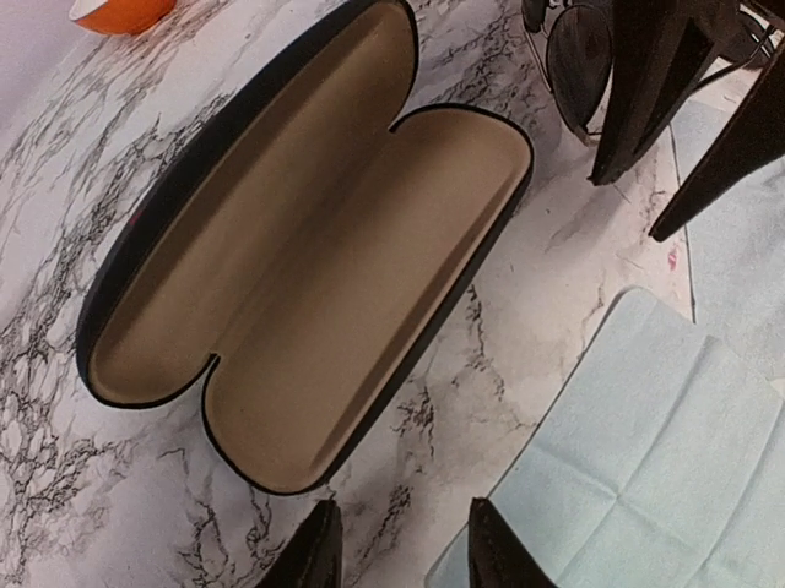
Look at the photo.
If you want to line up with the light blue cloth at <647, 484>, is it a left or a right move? Looks like right.
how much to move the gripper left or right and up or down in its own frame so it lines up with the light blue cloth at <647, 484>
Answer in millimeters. You'd move 85 mm to the right and 20 mm down.
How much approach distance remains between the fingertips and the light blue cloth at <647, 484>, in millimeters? 19 mm in the pointing direction.
